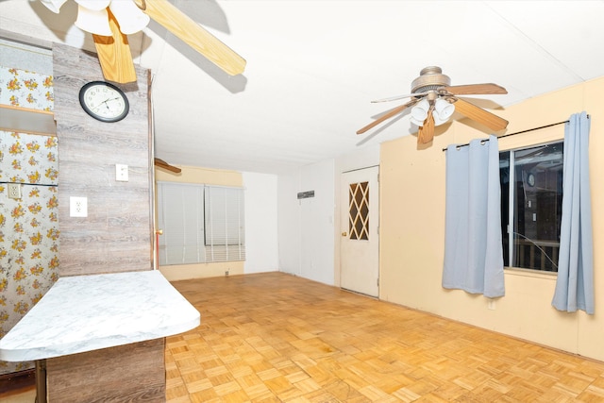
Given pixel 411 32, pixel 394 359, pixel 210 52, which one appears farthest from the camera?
pixel 394 359

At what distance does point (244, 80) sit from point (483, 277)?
311 centimetres

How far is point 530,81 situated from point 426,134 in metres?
0.91

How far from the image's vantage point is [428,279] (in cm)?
375

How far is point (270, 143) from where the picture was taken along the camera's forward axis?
445cm

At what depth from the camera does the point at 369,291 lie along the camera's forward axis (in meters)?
4.60

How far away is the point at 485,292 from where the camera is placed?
3080 millimetres

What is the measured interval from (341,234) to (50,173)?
4040 mm

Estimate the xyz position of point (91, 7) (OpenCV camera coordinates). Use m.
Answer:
(-0.75, -0.69, 1.05)

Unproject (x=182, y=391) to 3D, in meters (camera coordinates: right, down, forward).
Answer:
(-0.84, 1.34, 2.08)

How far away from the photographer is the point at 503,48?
200cm

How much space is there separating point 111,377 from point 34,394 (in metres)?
1.43

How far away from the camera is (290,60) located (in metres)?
2.13

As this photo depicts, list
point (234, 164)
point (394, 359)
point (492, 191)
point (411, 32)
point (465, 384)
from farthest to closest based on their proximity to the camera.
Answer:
point (234, 164)
point (492, 191)
point (394, 359)
point (465, 384)
point (411, 32)

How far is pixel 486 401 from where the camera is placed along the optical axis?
1.95 m

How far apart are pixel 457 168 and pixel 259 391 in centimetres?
304

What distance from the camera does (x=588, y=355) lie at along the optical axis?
2502mm

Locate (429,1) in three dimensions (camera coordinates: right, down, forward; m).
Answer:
(0.67, -1.05, 1.54)

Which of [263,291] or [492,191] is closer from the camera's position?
[492,191]

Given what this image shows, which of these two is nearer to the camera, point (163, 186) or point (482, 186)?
point (482, 186)

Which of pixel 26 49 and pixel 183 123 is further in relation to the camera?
pixel 183 123

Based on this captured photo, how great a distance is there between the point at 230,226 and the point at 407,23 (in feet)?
18.1

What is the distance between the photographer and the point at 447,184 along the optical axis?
349 centimetres
